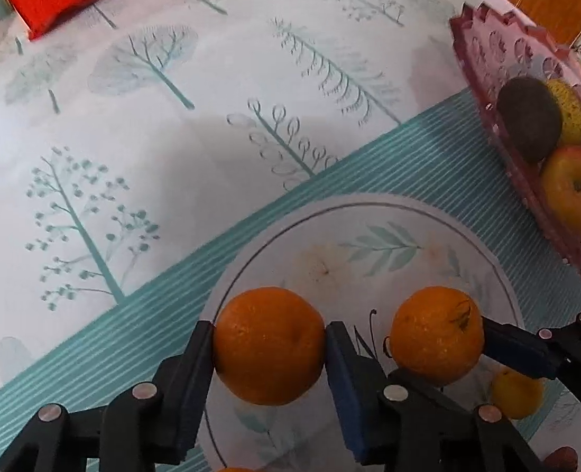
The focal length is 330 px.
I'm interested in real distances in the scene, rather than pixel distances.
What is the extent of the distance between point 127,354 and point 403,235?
164 mm

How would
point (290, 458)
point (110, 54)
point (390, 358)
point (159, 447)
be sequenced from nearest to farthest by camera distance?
1. point (159, 447)
2. point (290, 458)
3. point (390, 358)
4. point (110, 54)

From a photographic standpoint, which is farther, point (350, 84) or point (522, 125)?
point (350, 84)

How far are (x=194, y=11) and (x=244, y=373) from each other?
0.301 metres

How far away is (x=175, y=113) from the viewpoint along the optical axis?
196 mm

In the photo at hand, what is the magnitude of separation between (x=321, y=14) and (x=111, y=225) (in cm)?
25.6

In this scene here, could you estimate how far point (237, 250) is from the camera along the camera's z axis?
16.7 cm

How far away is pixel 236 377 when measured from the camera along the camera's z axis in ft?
0.341

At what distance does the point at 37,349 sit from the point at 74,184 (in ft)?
0.346

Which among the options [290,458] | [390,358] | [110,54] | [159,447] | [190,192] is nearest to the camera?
[159,447]

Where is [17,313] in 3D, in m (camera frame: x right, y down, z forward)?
(-0.163, 0.045, 0.140)

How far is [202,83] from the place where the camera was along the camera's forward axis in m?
0.207

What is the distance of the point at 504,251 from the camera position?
0.184 meters

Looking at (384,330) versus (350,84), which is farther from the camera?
(350,84)

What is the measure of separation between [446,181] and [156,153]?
0.187 meters

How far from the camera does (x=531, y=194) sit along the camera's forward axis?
120 mm

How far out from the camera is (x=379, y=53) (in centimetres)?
23.7

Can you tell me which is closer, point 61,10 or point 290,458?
point 290,458

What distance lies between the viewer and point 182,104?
0.652 ft

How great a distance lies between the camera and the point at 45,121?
0.188 metres

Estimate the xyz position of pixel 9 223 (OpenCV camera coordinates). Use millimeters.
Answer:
(-188, -11, 158)

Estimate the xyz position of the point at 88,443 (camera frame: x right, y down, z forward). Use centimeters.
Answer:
(-5.0, 5.3, 5.8)

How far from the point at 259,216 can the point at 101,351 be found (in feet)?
0.370
